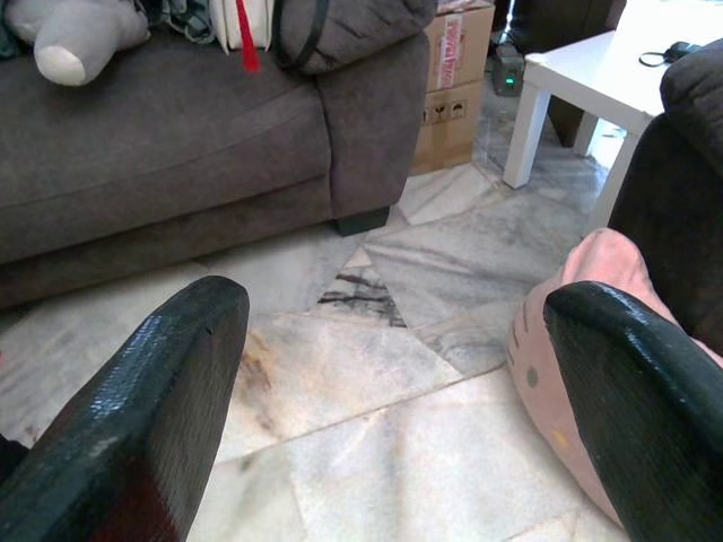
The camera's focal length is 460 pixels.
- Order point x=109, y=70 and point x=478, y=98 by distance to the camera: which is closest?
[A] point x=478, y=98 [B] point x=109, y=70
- B
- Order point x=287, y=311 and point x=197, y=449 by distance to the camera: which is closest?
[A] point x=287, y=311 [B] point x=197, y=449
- B
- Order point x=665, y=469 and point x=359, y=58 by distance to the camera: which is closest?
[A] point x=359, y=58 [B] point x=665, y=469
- B
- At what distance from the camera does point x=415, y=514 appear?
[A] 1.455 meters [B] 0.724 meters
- B
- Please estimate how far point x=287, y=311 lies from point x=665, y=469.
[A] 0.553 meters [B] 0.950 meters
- B
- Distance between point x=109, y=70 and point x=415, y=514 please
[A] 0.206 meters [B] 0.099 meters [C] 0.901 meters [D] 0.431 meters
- C
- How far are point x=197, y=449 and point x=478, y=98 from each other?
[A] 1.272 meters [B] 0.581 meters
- A
